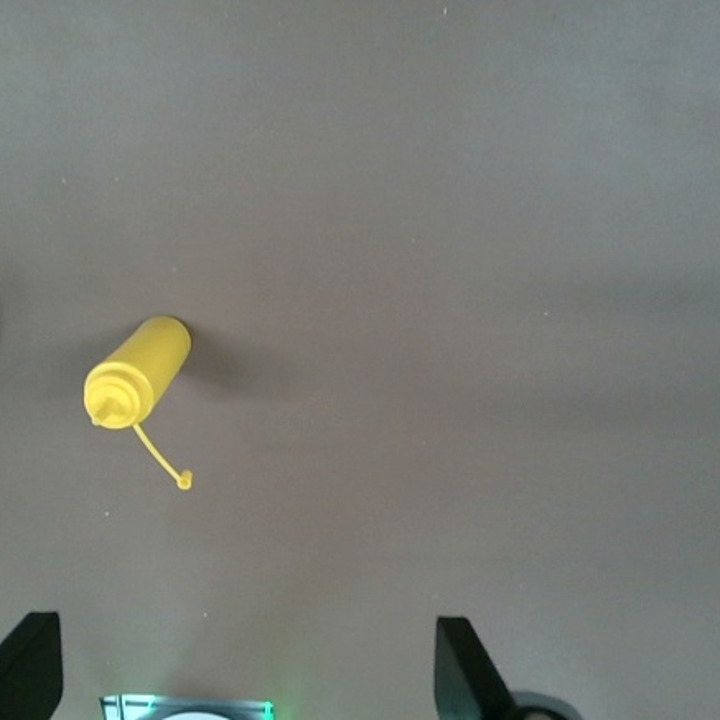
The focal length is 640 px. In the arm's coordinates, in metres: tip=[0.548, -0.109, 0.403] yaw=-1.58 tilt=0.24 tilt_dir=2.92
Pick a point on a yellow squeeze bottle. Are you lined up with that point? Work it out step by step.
Yellow squeeze bottle: at (124, 386)
Where the gripper would land: (301, 303)
Gap right in the image: about -0.113 m
Gap up in the image: about -0.024 m
Image right, in the arm's axes = (cos(yaw), sin(yaw)) = (cos(-1.58), sin(-1.58)) = (-0.009, -1.000)
Image up, in the arm's axes = (-sin(yaw), cos(yaw)) = (1.000, -0.009)
Move = gap right * image right + gap up * image up = -0.113 * (-0.009, -1.000) + (-0.024) * (1.000, -0.009) = (-0.023, 0.113) m
Goal = tip + move = (0.548, -0.109) + (-0.023, 0.113) = (0.525, 0.004) m
Distance to move = sqrt((-0.023)^2 + 0.113^2) = 0.115 m
Lined up (within 0.02 m)? 0.115 >= 0.02, so no
